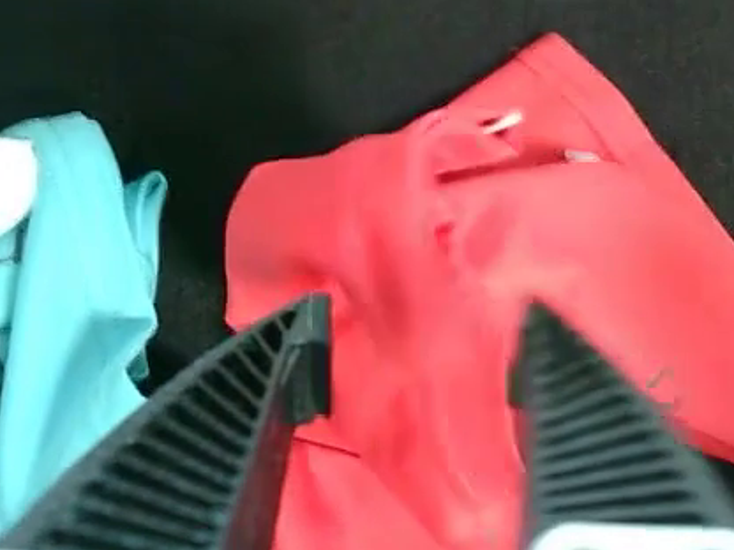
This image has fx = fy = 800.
pixel column 43, row 108 observed depth:
31.5 centimeters
camera depth of pixel column 246, row 99:
30.1 centimeters
pixel column 228, row 166 camera distance:
29.9 centimeters
pixel column 581, row 22–pixel column 240, row 141 distance:
13.2 centimeters
range pixel column 228, row 166 to pixel column 43, row 108:
8.0 centimeters
